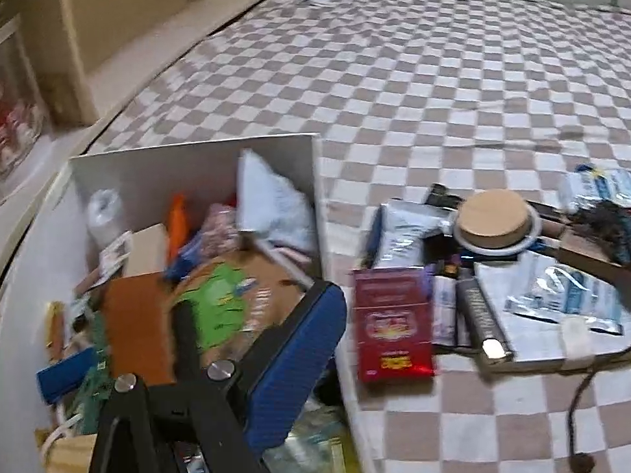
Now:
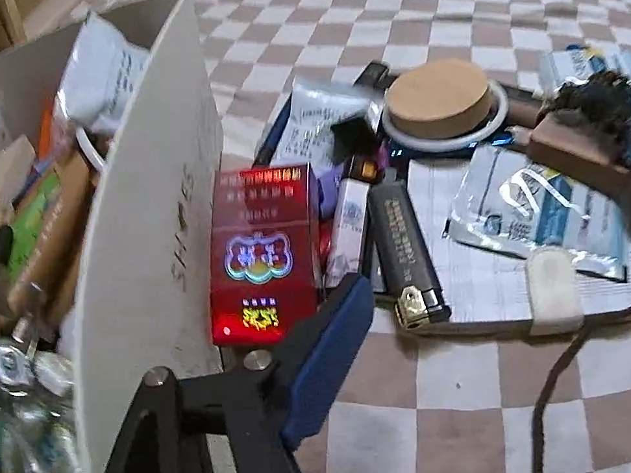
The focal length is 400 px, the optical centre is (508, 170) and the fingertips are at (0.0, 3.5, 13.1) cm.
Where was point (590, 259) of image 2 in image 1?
[598, 321]
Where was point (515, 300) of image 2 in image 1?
[553, 347]
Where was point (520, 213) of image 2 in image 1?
[553, 294]
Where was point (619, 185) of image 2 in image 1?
[615, 275]
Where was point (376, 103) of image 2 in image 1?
[445, 220]
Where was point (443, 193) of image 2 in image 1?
[501, 283]
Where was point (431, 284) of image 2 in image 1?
[502, 339]
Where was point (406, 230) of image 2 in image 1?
[483, 307]
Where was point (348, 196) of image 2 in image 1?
[442, 286]
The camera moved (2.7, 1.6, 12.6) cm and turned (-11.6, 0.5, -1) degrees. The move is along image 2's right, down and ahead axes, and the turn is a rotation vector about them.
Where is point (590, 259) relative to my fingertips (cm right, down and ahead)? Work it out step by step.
Same point in image 1: (598, 321)
Lens distortion: too large to triangulate
Depth by eye ~ 20.0 cm
Right of the camera ~ 4.2 cm
Down from the camera ~ 4.6 cm
Offset = (right, down, depth) - fingertips = (4.2, 4.6, 20.0) - (0.0, 3.5, 13.1) = (4.2, 1.1, 6.9) cm
If I closed now, would that point be between the fingertips? no
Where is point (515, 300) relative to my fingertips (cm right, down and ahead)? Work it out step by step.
Same point in image 1: (553, 347)
Lens distortion: too large to triangulate
Depth by eye ~ 18.4 cm
Right of the camera ~ 0.3 cm
Down from the camera ~ 6.2 cm
Offset = (right, down, depth) - fingertips = (0.3, 6.2, 18.4) - (0.0, 3.5, 13.1) = (0.3, 2.7, 5.3) cm
If I closed now, would that point be between the fingertips? no
